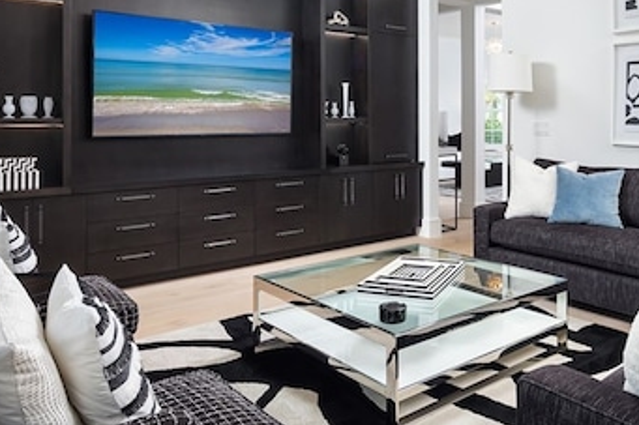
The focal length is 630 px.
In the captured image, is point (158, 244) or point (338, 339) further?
point (158, 244)

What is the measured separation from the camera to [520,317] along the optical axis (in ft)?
10.2

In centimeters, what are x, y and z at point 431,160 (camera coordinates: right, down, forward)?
(113, -52, 620)

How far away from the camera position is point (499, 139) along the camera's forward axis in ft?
37.5

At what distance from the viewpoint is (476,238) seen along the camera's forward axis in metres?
4.28

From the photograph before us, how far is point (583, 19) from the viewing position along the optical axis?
4.46 m

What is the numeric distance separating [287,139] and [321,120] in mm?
392

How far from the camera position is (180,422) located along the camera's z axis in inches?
50.5

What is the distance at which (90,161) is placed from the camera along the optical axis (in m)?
4.89

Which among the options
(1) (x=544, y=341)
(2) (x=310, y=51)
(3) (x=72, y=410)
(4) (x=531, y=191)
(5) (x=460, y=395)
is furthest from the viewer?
(2) (x=310, y=51)

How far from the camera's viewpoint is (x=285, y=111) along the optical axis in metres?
5.56

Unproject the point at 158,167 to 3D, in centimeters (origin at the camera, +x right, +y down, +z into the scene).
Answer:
(-121, -37, 515)

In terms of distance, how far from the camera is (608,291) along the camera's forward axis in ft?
11.2

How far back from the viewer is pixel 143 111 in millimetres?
4912

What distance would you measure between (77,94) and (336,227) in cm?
224

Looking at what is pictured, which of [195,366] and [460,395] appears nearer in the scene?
[460,395]

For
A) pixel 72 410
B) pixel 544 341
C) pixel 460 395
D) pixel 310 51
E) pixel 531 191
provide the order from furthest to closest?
pixel 310 51 > pixel 531 191 > pixel 544 341 > pixel 460 395 > pixel 72 410

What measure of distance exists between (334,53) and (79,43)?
2175 millimetres

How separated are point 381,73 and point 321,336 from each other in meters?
3.52

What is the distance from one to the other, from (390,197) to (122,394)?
472cm

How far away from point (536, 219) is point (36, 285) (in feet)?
9.29

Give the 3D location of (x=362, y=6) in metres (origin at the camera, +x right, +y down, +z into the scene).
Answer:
(0.40, -1.94, 5.79)

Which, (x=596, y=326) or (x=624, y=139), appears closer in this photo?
(x=596, y=326)
